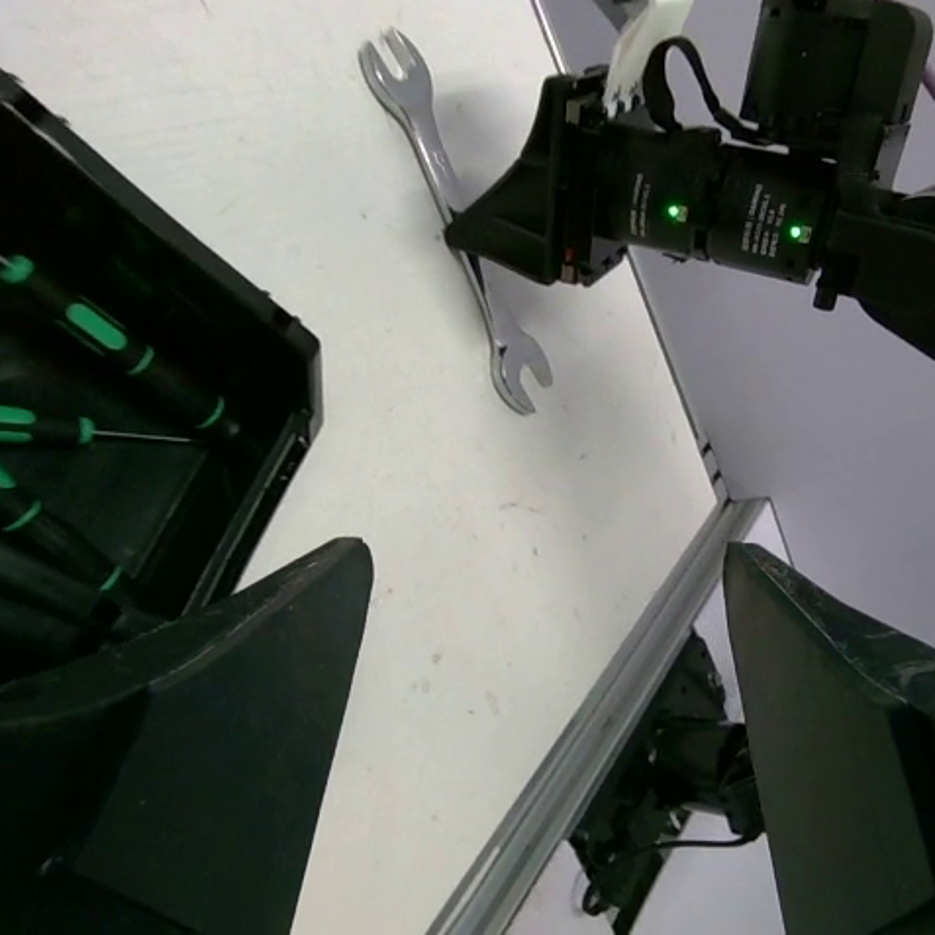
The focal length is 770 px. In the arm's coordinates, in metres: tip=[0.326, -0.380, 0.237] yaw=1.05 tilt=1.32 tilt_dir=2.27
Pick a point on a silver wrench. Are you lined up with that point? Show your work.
Silver wrench: pixel (404, 93)
Where the gripper would land if lowered straight down: (72, 608)
Error right in the picture ≈ 0.116 m
Error up in the picture ≈ 0.292 m
Picture right, in the arm's axes = (cos(yaw), sin(yaw)) = (cos(1.05), sin(1.05)) = (0.498, 0.867)
Picture up, in the arm's axes = (-sin(yaw), cos(yaw)) = (-0.867, 0.498)
Move = error right * picture right + error up * picture up = 0.116 * (0.498, 0.867) + 0.292 * (-0.867, 0.498) = (-0.195, 0.246) m
Goal = tip + move = (0.326, -0.380) + (-0.195, 0.246) = (0.131, -0.134) m
Length of the move = sqrt((-0.195)^2 + 0.246^2) = 0.314 m
Lined up (within 0.02 m)? 0.314 >= 0.02, so no
